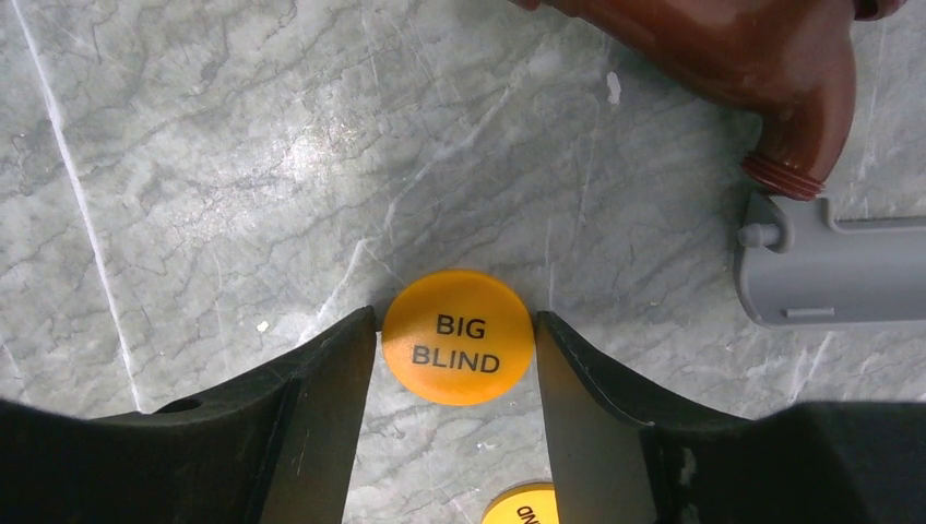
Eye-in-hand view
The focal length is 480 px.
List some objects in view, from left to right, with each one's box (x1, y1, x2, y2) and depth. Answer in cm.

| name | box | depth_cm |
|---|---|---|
| brown plastic faucet | [512, 0, 905, 201] | 10.2 |
| gray plastic part | [735, 193, 926, 329] | 14.1 |

